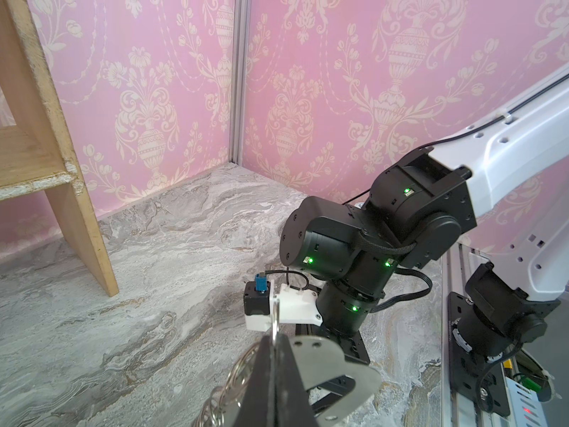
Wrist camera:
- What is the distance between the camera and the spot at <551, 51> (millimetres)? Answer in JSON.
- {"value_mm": 469}
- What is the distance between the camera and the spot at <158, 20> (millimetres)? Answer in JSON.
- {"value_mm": 518}
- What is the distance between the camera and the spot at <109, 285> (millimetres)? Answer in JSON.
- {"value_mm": 380}
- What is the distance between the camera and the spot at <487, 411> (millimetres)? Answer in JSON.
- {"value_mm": 344}
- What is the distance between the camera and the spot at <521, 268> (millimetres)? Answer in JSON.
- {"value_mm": 326}
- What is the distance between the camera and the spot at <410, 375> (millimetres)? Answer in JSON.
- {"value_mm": 371}
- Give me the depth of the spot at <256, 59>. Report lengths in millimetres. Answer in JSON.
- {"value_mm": 746}
